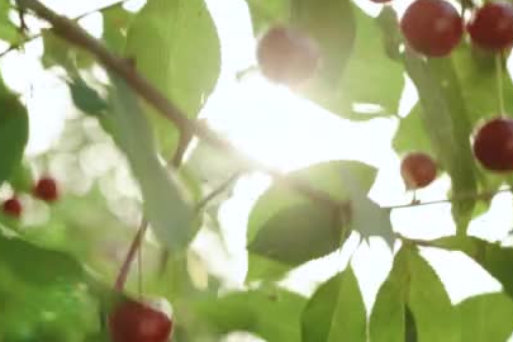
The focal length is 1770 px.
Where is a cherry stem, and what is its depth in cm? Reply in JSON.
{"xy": [500, 81], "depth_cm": 60.1}
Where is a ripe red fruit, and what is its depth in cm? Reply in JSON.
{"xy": [288, 56], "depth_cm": 51.4}
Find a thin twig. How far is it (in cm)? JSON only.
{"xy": [131, 256], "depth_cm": 58.6}
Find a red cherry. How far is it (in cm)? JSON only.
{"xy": [138, 327], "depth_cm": 56.8}
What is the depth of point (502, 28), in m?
0.57
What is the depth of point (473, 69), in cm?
60.6
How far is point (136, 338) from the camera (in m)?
0.57
